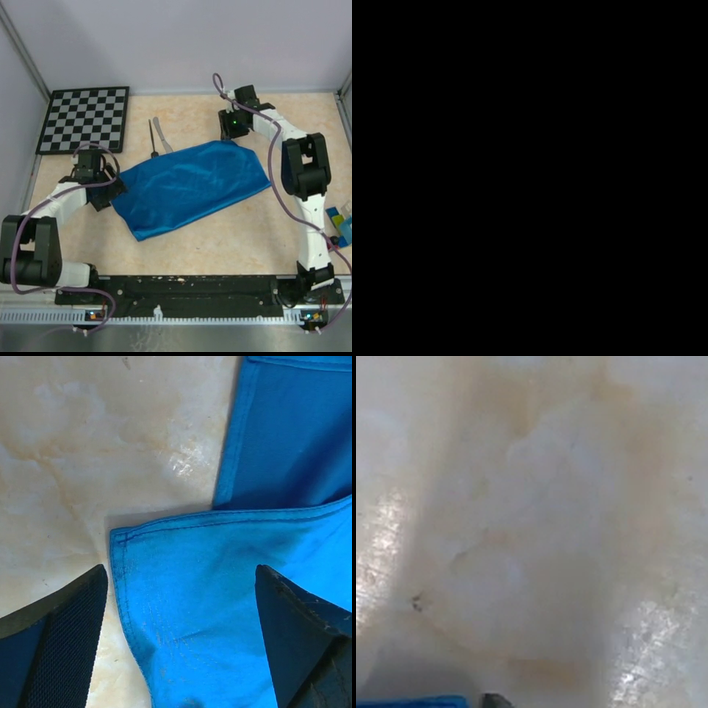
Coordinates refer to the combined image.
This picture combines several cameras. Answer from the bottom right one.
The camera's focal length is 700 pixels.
[INFO] depth of the spot at pixel (x=595, y=621): 0.150 metres
[INFO] the spot at pixel (x=458, y=573) depth value: 0.148 metres
[INFO] depth reading for the spot at pixel (x=666, y=695): 0.152 metres
[INFO] the spot at pixel (x=669, y=387) depth (from camera): 0.144 metres
